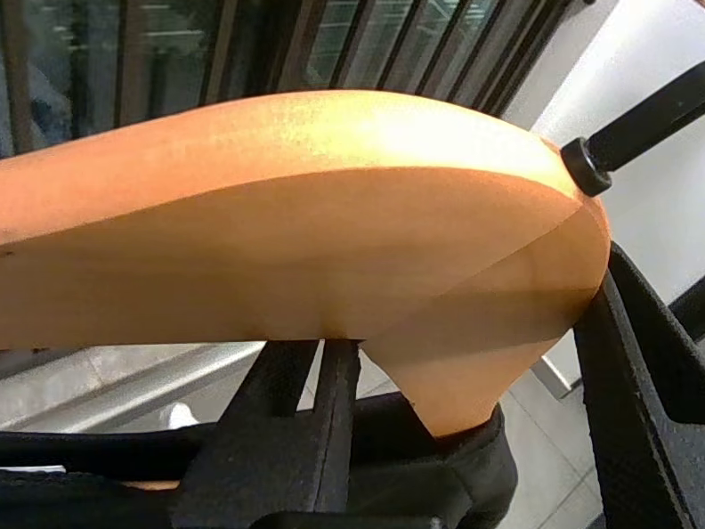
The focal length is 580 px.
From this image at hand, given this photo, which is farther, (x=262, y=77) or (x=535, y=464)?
(x=535, y=464)

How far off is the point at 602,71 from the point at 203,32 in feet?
2.998

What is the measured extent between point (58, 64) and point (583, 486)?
5.510ft

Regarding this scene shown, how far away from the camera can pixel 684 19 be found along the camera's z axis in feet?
3.725

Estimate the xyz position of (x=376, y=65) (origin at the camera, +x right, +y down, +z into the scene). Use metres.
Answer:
(0.047, -0.373, 1.092)

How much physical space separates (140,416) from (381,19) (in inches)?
36.52

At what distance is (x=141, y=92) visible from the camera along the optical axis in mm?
869

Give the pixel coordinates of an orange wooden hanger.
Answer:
[247,209]

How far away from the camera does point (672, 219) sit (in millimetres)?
1313

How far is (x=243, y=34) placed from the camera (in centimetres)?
90.1

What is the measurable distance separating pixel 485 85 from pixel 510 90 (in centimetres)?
11.3

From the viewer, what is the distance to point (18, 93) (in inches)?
29.77

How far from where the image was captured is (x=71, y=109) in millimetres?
821

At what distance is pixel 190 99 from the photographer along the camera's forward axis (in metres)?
0.925

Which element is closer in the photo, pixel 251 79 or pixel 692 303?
pixel 251 79

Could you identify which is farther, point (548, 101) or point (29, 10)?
point (548, 101)

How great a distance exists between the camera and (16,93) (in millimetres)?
755

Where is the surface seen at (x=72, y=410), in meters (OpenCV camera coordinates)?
(-0.545, 0.287, 1.205)
